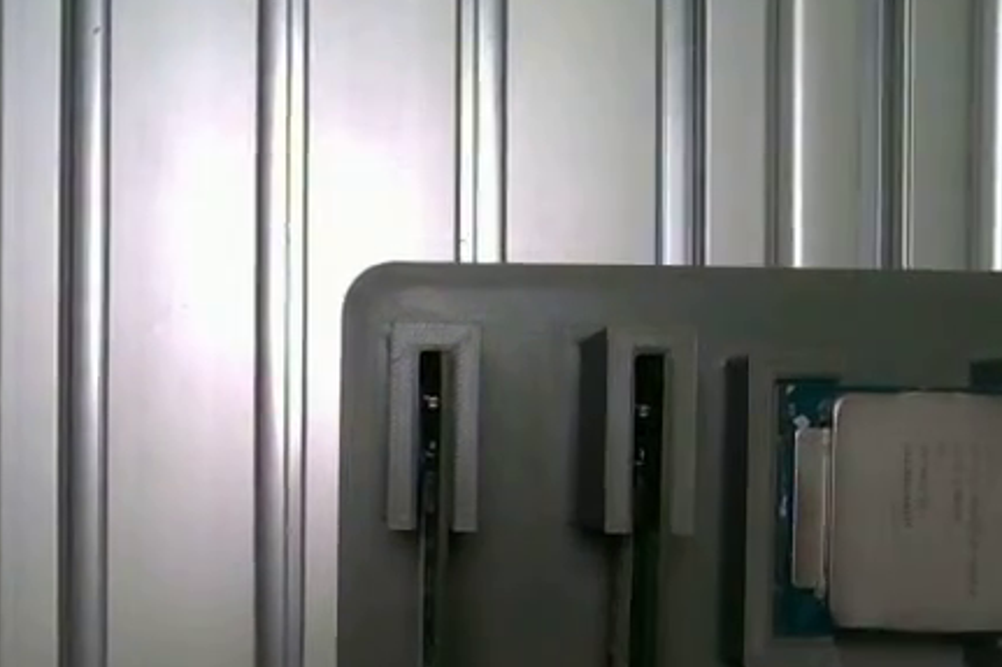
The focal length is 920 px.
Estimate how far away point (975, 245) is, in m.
0.181
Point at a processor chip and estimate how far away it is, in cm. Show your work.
Location: (935, 521)
Opposite edges: (936, 391), (936, 630)
Span in pixels = 630 - 391 = 239 px
True span ≈ 4.2 cm
Depth = focal length × true span / span in pixels = 920 × 4.2 / 239 = 16.2 cm
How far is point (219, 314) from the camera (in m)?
0.185
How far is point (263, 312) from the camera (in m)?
0.185
